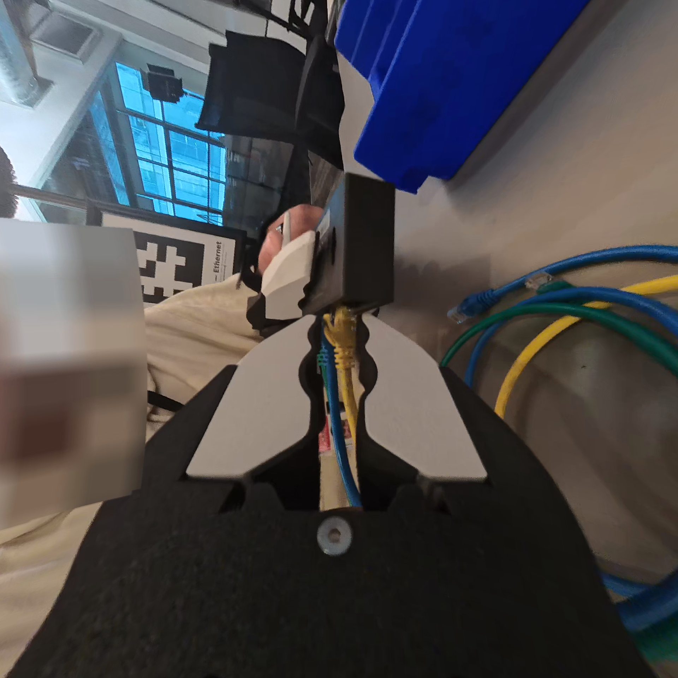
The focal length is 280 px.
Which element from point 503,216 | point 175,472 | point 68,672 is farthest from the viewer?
point 503,216

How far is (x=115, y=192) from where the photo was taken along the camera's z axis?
3907 mm

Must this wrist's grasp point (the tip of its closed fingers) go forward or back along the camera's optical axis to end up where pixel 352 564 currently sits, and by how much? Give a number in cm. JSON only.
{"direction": "back", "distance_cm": 9.7}

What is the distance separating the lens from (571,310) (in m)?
0.148

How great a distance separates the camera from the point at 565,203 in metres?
0.173

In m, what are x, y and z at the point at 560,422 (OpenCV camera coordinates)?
(0.127, 0.048, 0.163)

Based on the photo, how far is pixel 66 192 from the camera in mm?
3108

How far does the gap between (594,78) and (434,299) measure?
167 millimetres

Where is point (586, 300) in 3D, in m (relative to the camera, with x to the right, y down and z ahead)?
(0.129, -0.020, 0.148)

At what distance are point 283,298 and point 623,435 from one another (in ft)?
0.625

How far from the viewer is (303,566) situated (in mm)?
46

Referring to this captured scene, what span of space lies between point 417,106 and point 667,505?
0.265m

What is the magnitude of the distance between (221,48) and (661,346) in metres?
1.648

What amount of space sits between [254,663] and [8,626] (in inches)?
18.37

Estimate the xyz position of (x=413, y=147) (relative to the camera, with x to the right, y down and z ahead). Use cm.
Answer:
(6.1, -15.6, 23.1)

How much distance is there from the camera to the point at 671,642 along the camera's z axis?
0.324 feet

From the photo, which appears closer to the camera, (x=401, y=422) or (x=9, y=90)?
(x=401, y=422)

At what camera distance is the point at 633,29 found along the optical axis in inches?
5.93

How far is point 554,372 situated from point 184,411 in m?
0.193

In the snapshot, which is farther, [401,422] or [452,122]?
[452,122]

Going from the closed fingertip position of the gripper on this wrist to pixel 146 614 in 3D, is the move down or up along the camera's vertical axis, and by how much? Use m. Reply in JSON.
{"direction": "down", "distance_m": 0.049}

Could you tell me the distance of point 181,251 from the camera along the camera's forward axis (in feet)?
2.132

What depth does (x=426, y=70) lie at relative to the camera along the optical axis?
0.185 metres

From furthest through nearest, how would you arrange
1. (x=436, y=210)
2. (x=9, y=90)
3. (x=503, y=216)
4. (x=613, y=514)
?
(x=9, y=90) → (x=436, y=210) → (x=503, y=216) → (x=613, y=514)

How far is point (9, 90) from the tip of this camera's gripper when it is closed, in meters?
4.210

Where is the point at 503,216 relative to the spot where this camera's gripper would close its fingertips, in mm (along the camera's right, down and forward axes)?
(124, -81, 69)

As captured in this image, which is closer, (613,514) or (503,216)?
(613,514)
